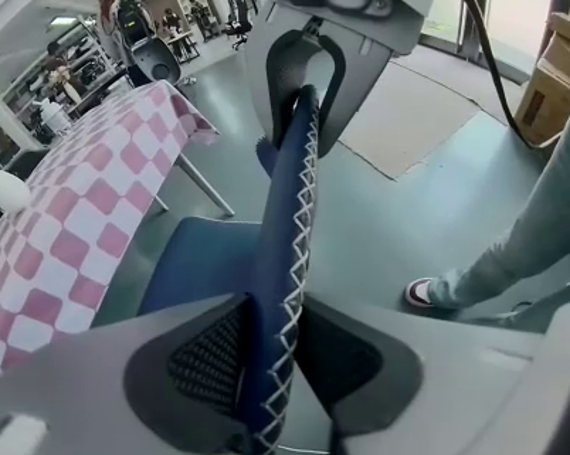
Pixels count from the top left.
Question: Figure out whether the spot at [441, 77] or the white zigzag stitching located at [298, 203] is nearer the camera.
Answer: The white zigzag stitching located at [298, 203] sits closer.

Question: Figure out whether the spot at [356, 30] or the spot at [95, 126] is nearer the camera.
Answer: The spot at [356, 30] sits closer.

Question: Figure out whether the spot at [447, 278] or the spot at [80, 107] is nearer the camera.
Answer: The spot at [447, 278] sits closer.

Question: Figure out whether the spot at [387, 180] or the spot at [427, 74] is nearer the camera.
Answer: The spot at [387, 180] sits closer.

